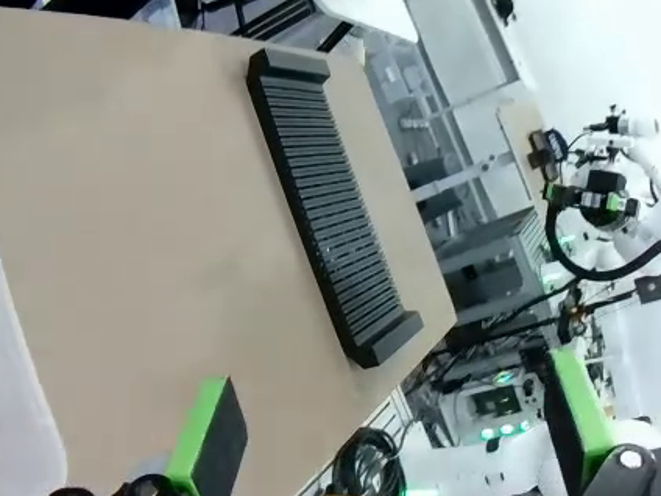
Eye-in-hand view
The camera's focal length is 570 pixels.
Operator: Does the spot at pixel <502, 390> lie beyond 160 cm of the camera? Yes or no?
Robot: Yes
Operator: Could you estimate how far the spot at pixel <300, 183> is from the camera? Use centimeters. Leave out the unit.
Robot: 79.9
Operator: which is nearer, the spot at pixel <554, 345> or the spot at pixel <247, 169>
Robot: spot at pixel <247, 169>
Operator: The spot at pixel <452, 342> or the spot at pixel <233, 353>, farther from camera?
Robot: spot at pixel <452, 342>
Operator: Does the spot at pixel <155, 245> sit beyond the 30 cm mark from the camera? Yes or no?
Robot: Yes
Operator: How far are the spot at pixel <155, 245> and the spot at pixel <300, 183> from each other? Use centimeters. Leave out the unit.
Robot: 27.8
